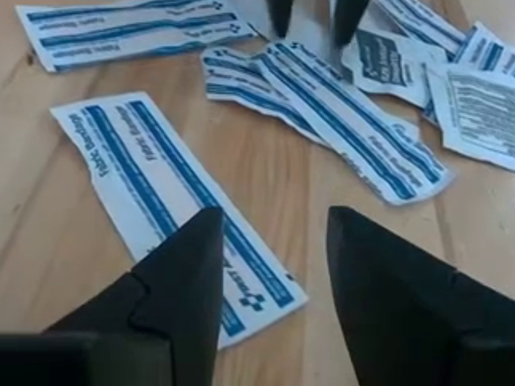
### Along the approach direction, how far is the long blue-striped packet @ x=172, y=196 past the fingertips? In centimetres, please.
3.9

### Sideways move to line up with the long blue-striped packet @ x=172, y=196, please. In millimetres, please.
left 27

